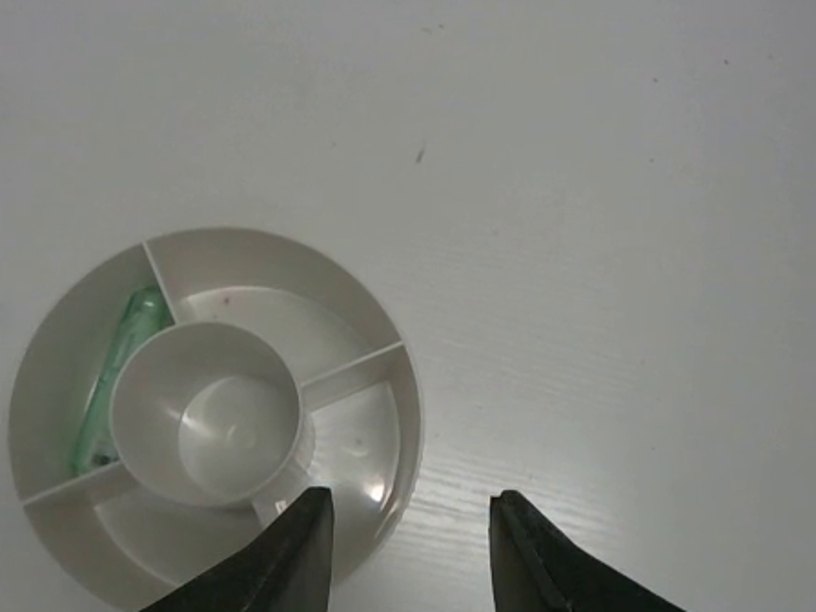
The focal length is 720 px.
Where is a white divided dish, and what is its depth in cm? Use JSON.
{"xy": [277, 387], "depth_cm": 24.4}
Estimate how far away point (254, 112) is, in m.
0.374
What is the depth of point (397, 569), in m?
0.348
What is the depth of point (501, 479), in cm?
36.1
